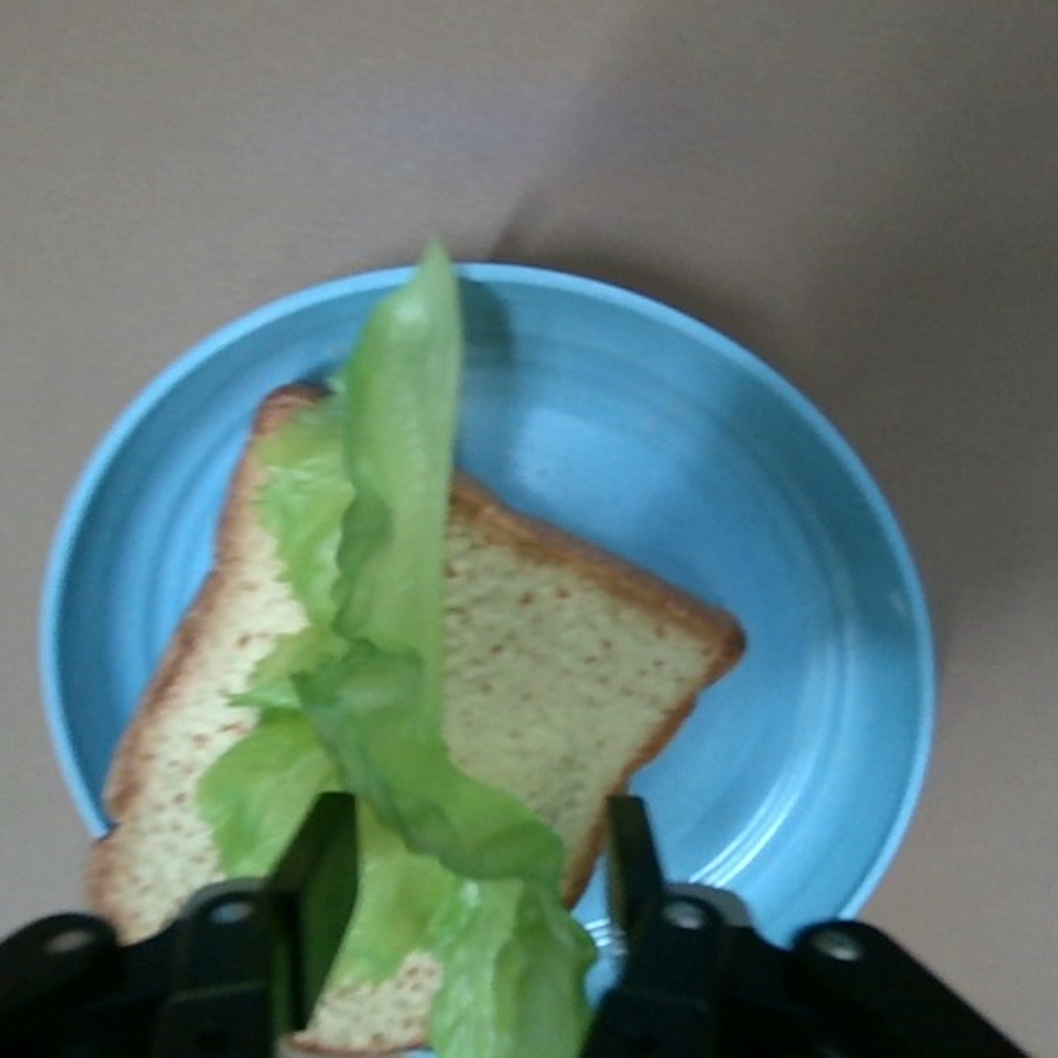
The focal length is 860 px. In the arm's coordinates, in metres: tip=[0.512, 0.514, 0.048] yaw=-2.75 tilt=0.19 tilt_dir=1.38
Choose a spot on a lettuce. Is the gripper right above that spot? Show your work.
Lettuce: at (459, 860)
Going straight down, the gripper lands at: (484, 843)
Error right in the picture ≈ 0.000 m
Error up in the picture ≈ 0.013 m
Picture right, in the arm's axes = (cos(yaw), sin(yaw)) = (cos(-2.75), sin(-2.75)) = (-0.924, -0.382)
Picture up, in the arm's axes = (-sin(yaw), cos(yaw)) = (0.382, -0.924)
Move = error right * picture right + error up * picture up = 0.000 * (-0.924, -0.382) + 0.013 * (0.382, -0.924) = (0.005, -0.012) m
New position = tip + move = (0.512, 0.514) + (0.005, -0.012) = (0.517, 0.502) m
Distance to move = sqrt(0.005^2 + (-0.012)^2) = 0.013 m
Lined up (within 0.02 m)? 0.013 < 0.02, so yes
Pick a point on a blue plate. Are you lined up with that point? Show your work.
Blue plate: at (620, 424)
Going straight down, the gripper lands at: (484, 843)
Error right in the picture ≈ 0.026 m
Error up in the picture ≈ 0.075 m
Picture right, in the arm's axes = (cos(yaw), sin(yaw)) = (cos(-2.75), sin(-2.75)) = (-0.924, -0.382)
Picture up, in the arm's axes = (-sin(yaw), cos(yaw)) = (0.382, -0.924)
Move = error right * picture right + error up * picture up = 0.026 * (-0.924, -0.382) + 0.075 * (0.382, -0.924) = (0.005, -0.079) m
New position = tip + move = (0.512, 0.514) + (0.005, -0.079) = (0.517, 0.435) m
Distance to move = sqrt(0.005^2 + (-0.079)^2) = 0.079 m
Lined up (within 0.02 m)? 0.079 >= 0.02, so no
